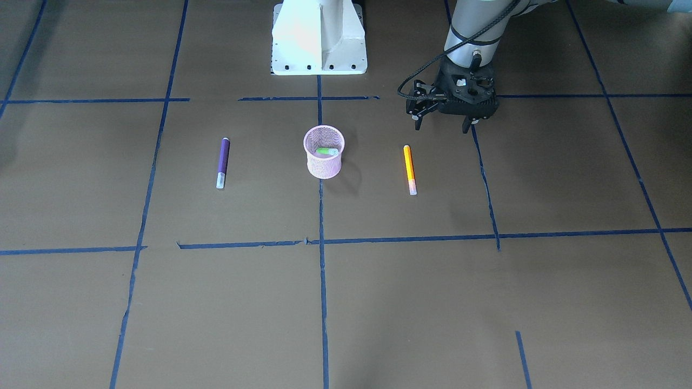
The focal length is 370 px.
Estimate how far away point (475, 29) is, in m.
0.51
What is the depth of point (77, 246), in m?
0.81
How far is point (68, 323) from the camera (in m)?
0.75
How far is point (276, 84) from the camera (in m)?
1.01
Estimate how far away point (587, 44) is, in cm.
112.6
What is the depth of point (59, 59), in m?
1.01
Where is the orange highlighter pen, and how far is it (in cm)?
(411, 172), 91.4 cm
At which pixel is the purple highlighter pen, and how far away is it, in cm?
(225, 145), 91.7 cm
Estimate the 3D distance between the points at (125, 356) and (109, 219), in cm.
30.2
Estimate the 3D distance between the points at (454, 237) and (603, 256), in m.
0.34
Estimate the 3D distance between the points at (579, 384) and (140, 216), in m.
0.99
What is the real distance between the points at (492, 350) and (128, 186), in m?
0.88
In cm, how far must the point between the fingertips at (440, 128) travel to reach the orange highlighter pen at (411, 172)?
20.2
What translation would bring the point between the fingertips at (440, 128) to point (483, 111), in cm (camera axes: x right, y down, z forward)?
1.8, 0.7, -18.1
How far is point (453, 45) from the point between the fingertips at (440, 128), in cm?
20.3
